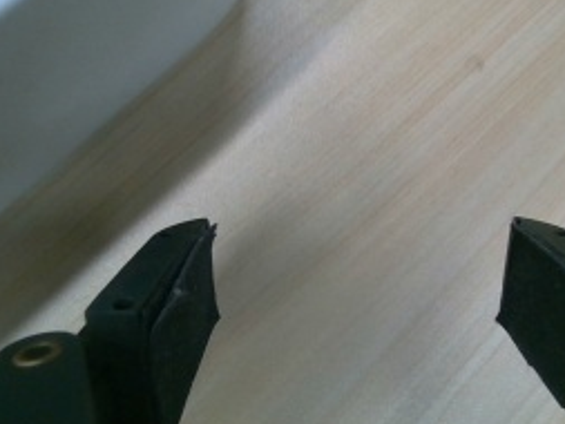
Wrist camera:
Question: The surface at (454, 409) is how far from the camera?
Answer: About 5.7 inches

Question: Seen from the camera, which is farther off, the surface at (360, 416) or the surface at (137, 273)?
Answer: The surface at (360, 416)

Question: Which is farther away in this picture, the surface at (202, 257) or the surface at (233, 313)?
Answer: The surface at (233, 313)

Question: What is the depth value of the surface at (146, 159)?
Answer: About 5.3 inches

